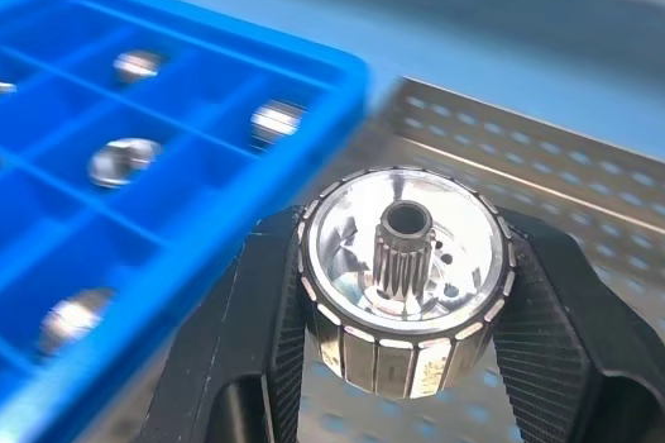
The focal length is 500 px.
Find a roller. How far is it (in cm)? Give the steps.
Position in the image: (403, 279)
Edge pixels: (401, 167), (411, 397)
Size in pixels = sqrt((411 - 401)^2 + (397 - 167)^2) = 230 px
Real size ≈ 3.8 cm
Distance = focal length * real size / size in pixels = 500 * 3.8 / 230 = 8.3 cm
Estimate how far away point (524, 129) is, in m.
0.28
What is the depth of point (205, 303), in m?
0.07
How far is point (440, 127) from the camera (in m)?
0.30
